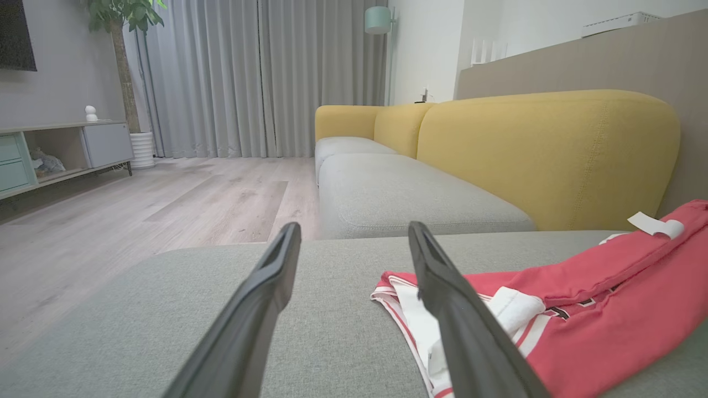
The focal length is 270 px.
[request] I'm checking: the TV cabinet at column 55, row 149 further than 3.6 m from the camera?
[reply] No
